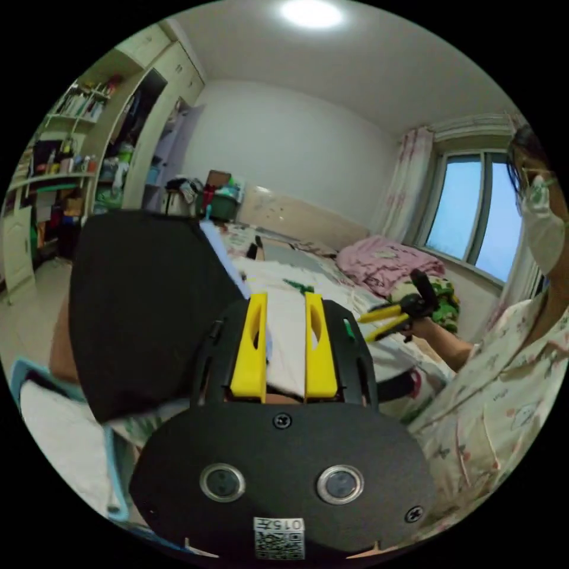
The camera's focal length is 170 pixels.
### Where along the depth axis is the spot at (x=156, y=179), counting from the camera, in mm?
About 2074 millimeters from the camera.

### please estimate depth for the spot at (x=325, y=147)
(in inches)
The depth is 89.9 inches.

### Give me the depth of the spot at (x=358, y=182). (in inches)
Somewhere near 101.8 inches.

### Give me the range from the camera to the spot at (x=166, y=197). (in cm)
193.8 centimeters.

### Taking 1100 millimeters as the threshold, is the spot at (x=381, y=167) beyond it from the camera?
Yes

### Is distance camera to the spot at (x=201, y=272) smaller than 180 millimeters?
No

